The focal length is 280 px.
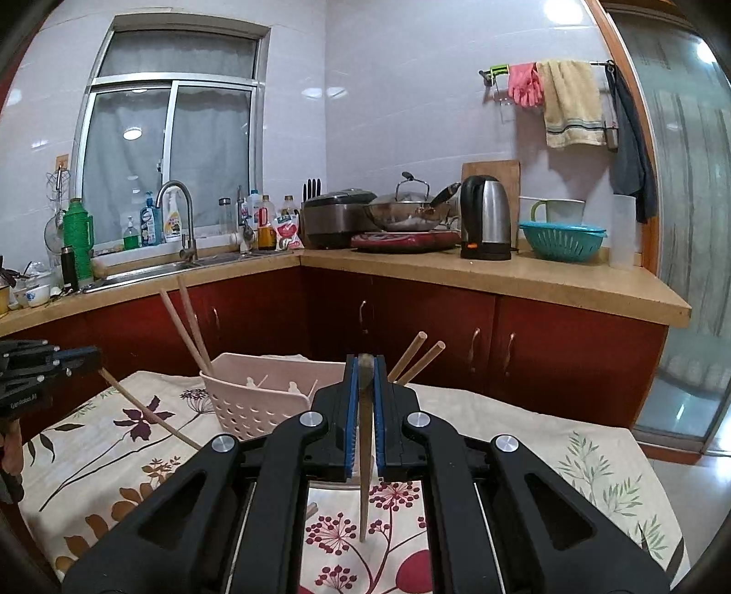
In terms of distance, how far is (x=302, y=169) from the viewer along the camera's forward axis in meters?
1.577

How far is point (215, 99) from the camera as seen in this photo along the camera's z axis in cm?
123.7

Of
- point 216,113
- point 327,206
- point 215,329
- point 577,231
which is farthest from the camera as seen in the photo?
point 216,113

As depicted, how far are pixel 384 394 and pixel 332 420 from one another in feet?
0.072

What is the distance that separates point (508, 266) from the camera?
60.1 cm

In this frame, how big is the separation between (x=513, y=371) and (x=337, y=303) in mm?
582

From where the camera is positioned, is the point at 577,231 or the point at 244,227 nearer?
the point at 577,231

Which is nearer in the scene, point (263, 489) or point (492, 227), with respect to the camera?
point (263, 489)

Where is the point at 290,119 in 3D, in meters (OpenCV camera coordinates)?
(-0.460, -1.085, 1.441)

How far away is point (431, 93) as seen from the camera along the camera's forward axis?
105.5 centimetres

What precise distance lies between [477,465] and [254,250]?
1381 millimetres

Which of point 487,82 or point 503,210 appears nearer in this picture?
point 503,210

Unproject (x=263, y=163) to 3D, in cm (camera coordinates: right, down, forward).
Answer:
(-57.9, -75.0, 139.6)

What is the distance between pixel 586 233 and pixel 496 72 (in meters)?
0.739

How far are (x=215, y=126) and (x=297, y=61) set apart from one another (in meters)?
0.703

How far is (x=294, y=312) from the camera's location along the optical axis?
3.432 feet

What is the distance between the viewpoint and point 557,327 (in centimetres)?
44.8

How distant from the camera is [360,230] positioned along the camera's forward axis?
1.113 m

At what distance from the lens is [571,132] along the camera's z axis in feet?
2.024

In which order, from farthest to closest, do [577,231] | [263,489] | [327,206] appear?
[327,206] > [577,231] > [263,489]

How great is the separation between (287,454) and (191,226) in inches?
52.12

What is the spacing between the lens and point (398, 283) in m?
0.714

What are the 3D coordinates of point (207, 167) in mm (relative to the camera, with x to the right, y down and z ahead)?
(-911, -741, 1316)
